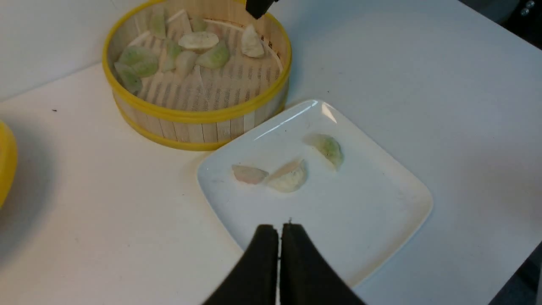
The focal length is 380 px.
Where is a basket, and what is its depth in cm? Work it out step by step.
Pixel: (192, 112)
Opposite edges: (105, 75), (289, 75)
Apparent size = 289 - 105 = 184 px
Real size: about 24.3 cm
Distance = focal length * real size / apparent size = 380 * 24.3 / 184 = 50.2 cm
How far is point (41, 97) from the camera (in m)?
0.560
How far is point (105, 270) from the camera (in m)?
0.418
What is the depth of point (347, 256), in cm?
44.6
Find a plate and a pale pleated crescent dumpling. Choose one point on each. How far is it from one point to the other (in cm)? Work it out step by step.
Plate: pixel (360, 206), depth: about 48.7 cm
Pale pleated crescent dumpling: pixel (286, 180), depth: about 48.7 cm
Difference across the image: about 9.9 cm
Depth difference = 48.7 - 48.7 = 0.0 cm
Total distance = sqrt(difference across the image^2 + depth difference^2) = sqrt(9.9^2 + 0.0^2) = 9.9 cm
